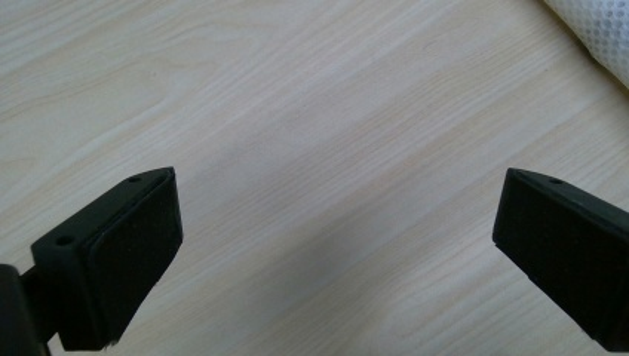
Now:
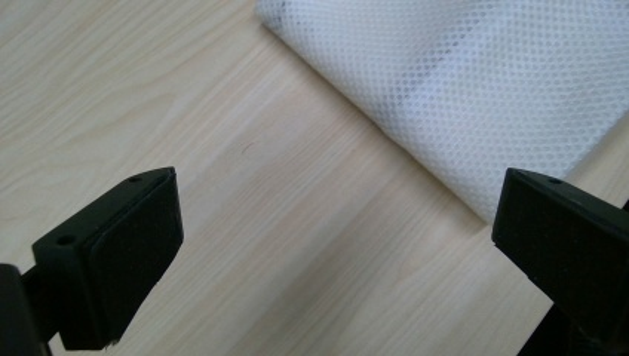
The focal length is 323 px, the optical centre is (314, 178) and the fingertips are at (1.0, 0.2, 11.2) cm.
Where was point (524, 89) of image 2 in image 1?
out of view
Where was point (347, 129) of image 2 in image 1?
[543, 46]
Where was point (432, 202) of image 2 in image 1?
out of view
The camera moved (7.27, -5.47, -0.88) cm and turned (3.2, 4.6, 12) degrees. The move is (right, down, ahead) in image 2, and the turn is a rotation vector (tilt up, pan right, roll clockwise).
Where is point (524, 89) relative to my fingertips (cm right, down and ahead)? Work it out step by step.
Same point in image 1: out of view, so can't triangulate
Depth by eye ≈ 19.0 cm
Right of the camera ≈ 12.5 cm
Down from the camera ≈ -5.3 cm
Offset = (right, down, depth) - fingertips = (12.5, -5.3, 19.0) - (1.0, 0.2, 11.2) = (11.5, -5.5, 7.8) cm
Would closing now pinch that exact spot? no
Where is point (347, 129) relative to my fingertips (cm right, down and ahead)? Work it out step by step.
Same point in image 1: (543, 46)
Lens distortion: small
With the camera's turn undone = (543, 46) rotated by (-3.2, -4.6, -12) degrees = (474, 33)
Shift in x = 474 - 347 = 127 px
Pixels from centre = 474 - 314 = 160 px
Depth = (focal length · move right - pixels from centre · move ahead) / shift = (323 · 7.27 - 160 · (-0.88)) / 127 = (2348.21 - (-140.8)) / 127 = 2489.01 / 127 = 19.6 cm
Right of the camera = (x - centre x) · depth / focal length = (347 - 314) · 19.6 / 323 = 2.0 cm
Down from the camera = (y - centre y) · depth / focal length = (129 - 178) · 19.6 / 323 = -3.0 cm
Offset = (right, down, depth) - fingertips = (2.0, -3.0, 19.6) - (1.0, 0.2, 11.2) = (1.0, -3.2, 8.4) cm
Would closing now pinch that exact spot? no
